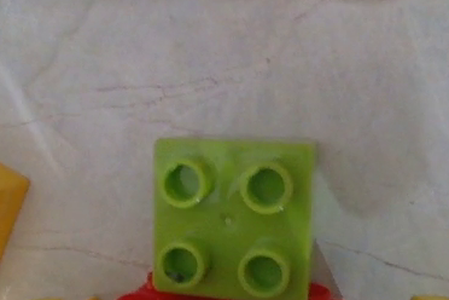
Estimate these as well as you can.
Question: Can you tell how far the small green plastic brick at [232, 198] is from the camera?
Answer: about 9.0 cm

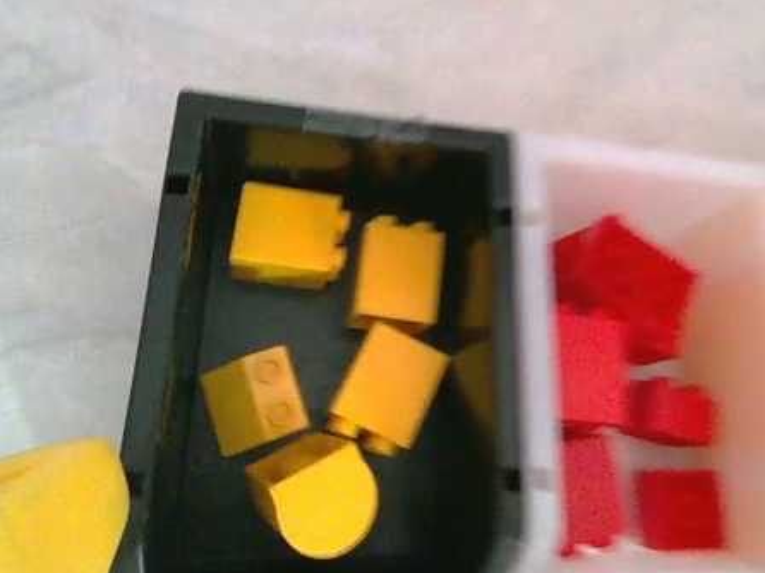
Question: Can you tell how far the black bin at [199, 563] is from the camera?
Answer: about 24.7 cm

